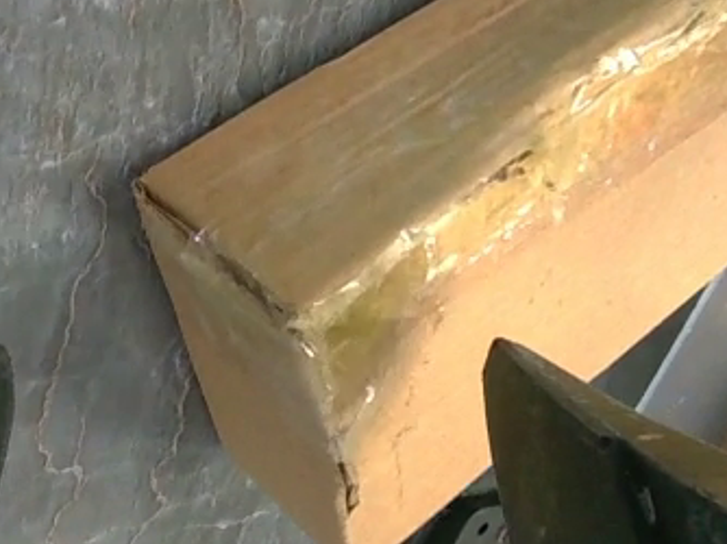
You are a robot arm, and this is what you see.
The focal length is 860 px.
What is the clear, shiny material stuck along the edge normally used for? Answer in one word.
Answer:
Sealing
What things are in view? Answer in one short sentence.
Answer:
There is a taped cardboard box on a grey veined surface, with a dark gripper finger at the lower right.
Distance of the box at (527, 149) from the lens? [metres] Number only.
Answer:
0.148
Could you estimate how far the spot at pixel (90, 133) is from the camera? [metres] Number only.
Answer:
0.149
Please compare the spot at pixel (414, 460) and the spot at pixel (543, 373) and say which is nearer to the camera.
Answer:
spot at pixel (543, 373)
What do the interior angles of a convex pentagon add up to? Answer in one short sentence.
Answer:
They add up to 540 degrees.
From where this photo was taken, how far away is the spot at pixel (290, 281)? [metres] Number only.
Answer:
0.130
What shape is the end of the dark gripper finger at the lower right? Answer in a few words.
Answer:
Tapered to a blunt point
